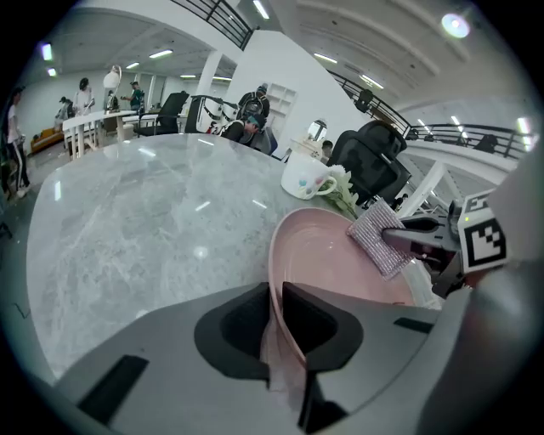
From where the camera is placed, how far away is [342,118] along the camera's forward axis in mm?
2455

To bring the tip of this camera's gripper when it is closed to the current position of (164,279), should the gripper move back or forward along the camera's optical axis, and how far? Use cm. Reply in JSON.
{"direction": "back", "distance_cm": 2.7}

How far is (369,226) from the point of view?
0.20 m

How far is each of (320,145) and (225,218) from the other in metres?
3.38

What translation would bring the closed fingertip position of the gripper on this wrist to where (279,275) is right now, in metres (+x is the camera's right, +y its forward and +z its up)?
(-0.003, 0.022, -0.006)

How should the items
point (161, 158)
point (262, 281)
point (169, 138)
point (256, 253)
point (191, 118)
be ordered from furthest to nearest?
1. point (191, 118)
2. point (169, 138)
3. point (161, 158)
4. point (256, 253)
5. point (262, 281)

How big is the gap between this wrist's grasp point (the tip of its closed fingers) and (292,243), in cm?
5.5

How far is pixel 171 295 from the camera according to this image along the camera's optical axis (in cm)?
7.8

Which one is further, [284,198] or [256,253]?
[284,198]

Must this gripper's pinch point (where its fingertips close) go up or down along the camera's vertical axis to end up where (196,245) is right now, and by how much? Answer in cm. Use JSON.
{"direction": "up", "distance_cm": 2.7}

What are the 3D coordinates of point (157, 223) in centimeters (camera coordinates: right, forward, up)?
(-13.1, 11.5, -0.3)

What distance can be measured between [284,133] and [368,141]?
304.4 centimetres

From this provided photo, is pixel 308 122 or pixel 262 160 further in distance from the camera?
pixel 308 122

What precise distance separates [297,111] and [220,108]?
188.2 cm

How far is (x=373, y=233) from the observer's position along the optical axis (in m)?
0.20

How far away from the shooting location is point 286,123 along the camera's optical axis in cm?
279.2

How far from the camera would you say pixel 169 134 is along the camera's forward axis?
1.093ft

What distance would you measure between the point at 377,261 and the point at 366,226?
2.66 inches

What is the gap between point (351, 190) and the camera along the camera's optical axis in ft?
2.36

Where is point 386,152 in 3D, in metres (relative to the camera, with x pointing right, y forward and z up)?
(0.598, 0.508, 0.367)

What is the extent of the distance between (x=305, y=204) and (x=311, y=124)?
3.47 m

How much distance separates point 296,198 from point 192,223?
0.22 m

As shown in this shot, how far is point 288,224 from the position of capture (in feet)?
0.51

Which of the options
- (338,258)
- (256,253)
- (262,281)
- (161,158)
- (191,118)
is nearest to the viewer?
(262,281)

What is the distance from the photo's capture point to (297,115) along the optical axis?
8.651 ft

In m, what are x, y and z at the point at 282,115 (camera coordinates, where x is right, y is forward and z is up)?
(0.208, 2.731, 2.710)

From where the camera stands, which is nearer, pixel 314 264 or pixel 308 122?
pixel 314 264
